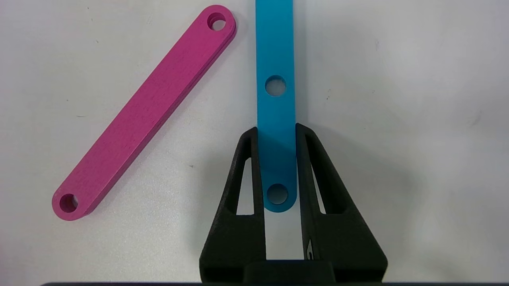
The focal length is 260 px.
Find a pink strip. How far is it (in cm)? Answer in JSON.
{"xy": [200, 46], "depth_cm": 12.4}
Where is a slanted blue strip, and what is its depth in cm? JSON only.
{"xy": [283, 124], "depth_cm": 12.0}
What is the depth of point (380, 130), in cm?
12.7
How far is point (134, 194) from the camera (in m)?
0.129
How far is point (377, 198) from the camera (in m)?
0.126
